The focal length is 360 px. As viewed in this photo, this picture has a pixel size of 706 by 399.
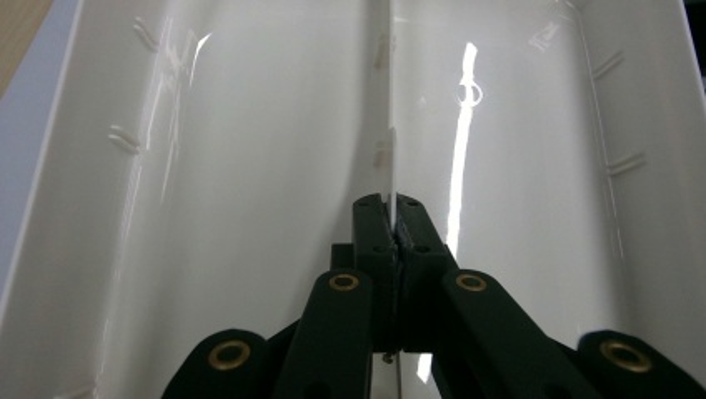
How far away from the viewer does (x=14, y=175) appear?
30.3 centimetres

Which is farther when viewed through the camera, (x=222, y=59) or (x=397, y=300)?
(x=222, y=59)

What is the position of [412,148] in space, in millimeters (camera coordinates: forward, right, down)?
(191, 31, -27)

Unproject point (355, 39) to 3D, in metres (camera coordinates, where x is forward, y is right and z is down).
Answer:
(0.204, 0.001, -0.091)

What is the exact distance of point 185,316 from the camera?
0.163 meters

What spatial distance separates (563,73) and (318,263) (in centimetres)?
17.8

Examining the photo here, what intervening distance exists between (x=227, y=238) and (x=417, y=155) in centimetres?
10.5

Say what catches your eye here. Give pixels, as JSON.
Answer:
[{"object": "tray", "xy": [392, 125]}]

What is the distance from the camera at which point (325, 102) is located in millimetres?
194

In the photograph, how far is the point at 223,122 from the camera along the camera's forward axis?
0.188 metres

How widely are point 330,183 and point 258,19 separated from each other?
10.5cm

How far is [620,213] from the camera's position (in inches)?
7.37

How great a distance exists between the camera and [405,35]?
8.12 inches

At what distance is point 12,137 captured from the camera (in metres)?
0.312

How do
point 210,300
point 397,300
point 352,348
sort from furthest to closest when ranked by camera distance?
point 210,300 > point 397,300 > point 352,348

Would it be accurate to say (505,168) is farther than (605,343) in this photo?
Yes

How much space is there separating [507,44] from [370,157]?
0.361 feet

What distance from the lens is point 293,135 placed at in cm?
18.9
